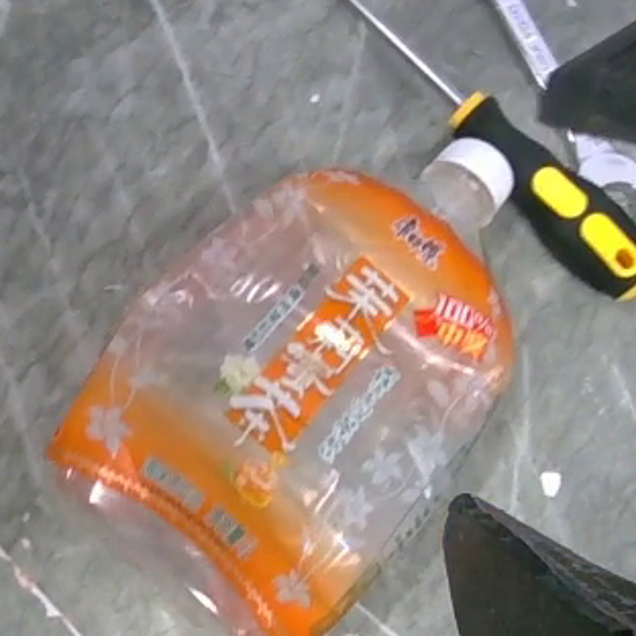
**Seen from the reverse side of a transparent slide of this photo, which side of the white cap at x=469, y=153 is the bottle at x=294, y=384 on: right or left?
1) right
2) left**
1)

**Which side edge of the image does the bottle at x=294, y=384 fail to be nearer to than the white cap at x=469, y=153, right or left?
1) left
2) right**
2)

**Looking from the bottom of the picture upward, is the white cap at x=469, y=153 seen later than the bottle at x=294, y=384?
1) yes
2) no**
1)

